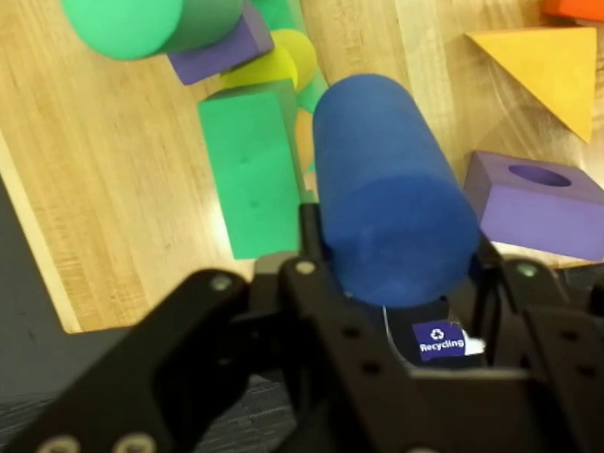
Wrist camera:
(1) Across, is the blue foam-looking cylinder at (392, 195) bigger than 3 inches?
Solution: no
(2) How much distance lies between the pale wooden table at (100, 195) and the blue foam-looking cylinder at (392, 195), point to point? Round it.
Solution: 16 inches
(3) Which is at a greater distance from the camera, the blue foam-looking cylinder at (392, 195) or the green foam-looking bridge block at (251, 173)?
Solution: the green foam-looking bridge block
